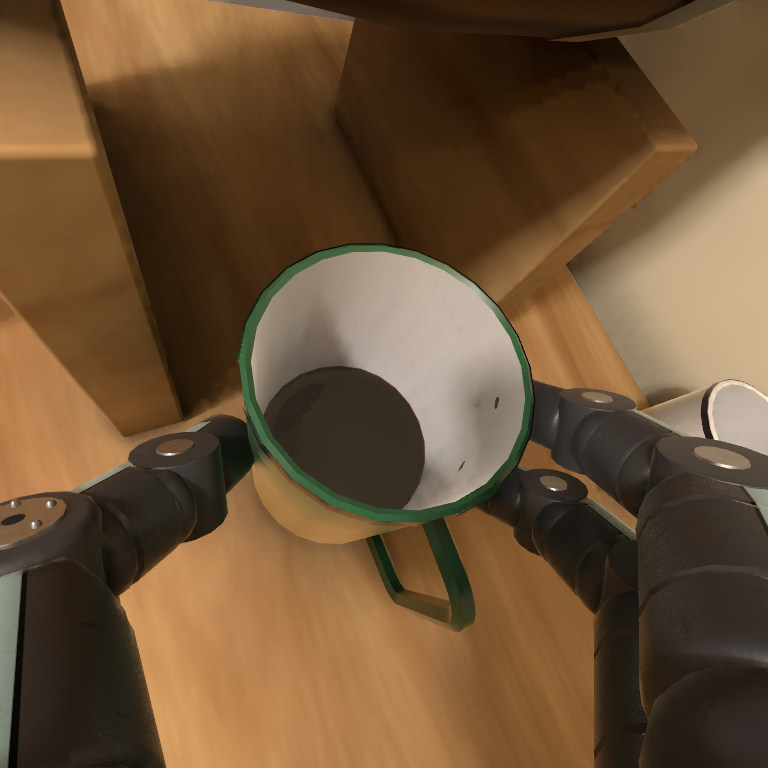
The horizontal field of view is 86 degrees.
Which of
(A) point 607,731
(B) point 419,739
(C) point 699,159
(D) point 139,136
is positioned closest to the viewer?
(A) point 607,731

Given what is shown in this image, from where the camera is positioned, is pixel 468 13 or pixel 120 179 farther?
pixel 120 179

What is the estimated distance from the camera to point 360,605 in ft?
0.711

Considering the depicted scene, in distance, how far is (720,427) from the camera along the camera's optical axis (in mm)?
293

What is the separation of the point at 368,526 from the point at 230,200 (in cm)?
26.0

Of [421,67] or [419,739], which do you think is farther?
[421,67]

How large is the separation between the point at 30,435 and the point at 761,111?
0.472m

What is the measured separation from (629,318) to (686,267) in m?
0.062

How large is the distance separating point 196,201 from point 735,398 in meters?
0.385

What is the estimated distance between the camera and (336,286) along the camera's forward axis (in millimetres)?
148

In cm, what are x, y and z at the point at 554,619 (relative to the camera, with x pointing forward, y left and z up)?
(25.0, -10.4, -14.4)

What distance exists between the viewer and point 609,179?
0.172 metres

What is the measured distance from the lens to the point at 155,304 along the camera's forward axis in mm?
240

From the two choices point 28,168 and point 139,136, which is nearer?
point 28,168

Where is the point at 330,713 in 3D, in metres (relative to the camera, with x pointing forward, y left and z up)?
(0.195, 0.025, -0.157)

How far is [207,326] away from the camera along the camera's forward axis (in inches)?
9.68

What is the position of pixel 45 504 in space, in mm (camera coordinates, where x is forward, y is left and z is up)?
(84, 69, -25)

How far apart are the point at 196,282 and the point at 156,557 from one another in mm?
197

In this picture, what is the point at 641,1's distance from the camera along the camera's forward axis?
11.1cm

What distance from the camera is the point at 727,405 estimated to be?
28.0 cm

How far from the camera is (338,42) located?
396mm

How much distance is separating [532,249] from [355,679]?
0.237 meters

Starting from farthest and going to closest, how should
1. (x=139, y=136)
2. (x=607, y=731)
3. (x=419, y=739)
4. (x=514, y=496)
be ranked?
(x=139, y=136) → (x=419, y=739) → (x=514, y=496) → (x=607, y=731)
